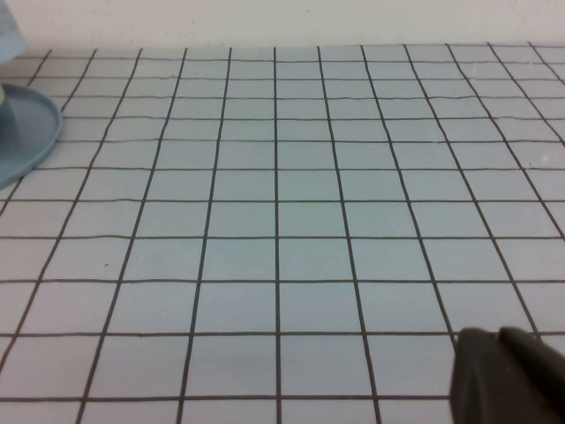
Prompt: Tell me: the spot at pixel (195, 315) or the spot at pixel (548, 53), which is nearer the camera?
Options: the spot at pixel (548, 53) | the spot at pixel (195, 315)
Response: the spot at pixel (195, 315)

Prompt: Need depth of the spot at pixel (553, 56) from the camera.
Options: 39.0 centimeters | 57.3 centimeters
Response: 57.3 centimeters

Prompt: Please report the distance between the lens and the spot at pixel (216, 384).
Options: 50.4 centimeters | 27.5 centimeters
Response: 27.5 centimeters

Prompt: Which has more distance from the camera: the spot at pixel (33, 277) or the spot at pixel (462, 385)?
Options: the spot at pixel (33, 277) | the spot at pixel (462, 385)
Response: the spot at pixel (33, 277)

Prompt: the depth at the spot at pixel (464, 373)?
Options: 5.2 centimeters | 20.9 centimeters | 10.5 centimeters | 41.9 centimeters
Response: 10.5 centimeters

